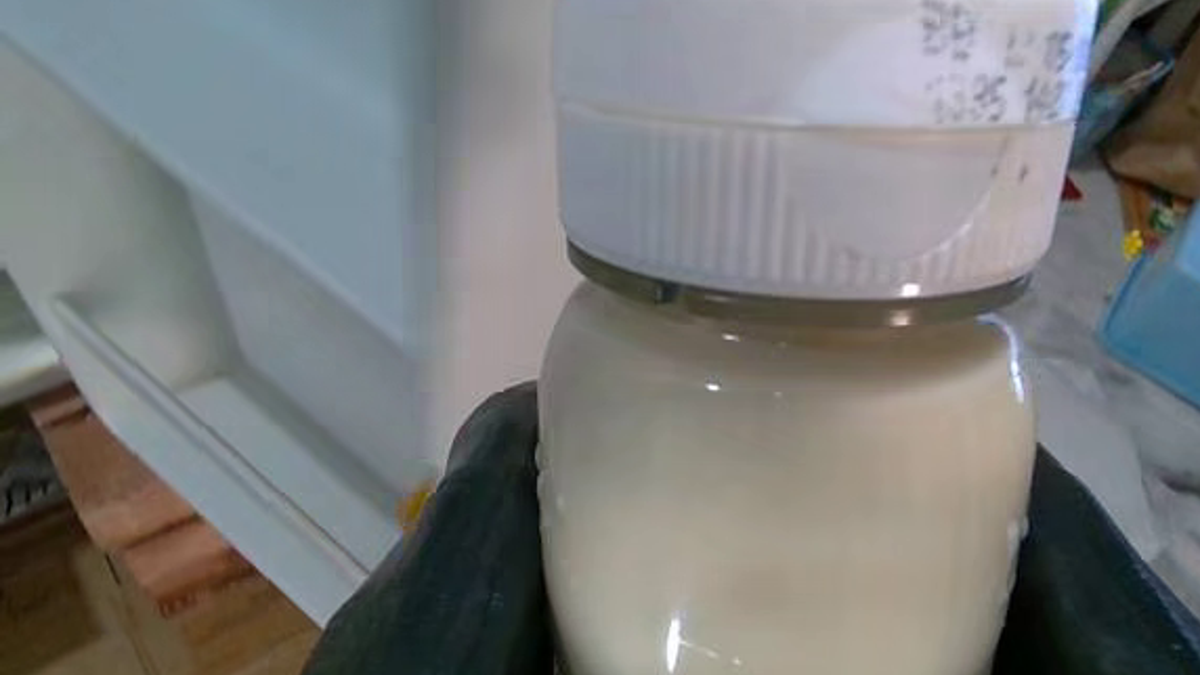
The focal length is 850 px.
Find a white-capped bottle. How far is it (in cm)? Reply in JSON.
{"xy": [812, 156], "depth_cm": 5.6}
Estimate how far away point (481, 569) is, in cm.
6.2
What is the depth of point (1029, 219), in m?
0.062
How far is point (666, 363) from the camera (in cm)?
6.0
